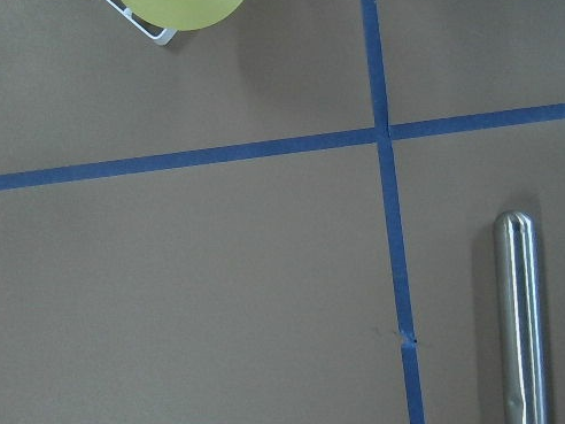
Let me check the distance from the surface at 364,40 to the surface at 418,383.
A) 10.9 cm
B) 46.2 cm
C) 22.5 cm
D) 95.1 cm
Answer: C
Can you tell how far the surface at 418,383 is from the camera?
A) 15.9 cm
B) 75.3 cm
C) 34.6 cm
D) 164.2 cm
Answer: C
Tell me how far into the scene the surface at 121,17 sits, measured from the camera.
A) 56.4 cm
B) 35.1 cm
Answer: B
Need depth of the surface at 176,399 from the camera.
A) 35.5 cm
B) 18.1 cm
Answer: A
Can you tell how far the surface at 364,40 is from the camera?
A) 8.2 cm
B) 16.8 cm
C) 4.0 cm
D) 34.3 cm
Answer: D
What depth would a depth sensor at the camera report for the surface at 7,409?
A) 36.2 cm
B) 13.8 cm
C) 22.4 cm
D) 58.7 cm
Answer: A
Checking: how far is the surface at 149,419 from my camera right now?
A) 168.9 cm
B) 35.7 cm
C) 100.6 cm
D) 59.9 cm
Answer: B
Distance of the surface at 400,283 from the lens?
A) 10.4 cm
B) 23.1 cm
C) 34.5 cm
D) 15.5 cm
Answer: C
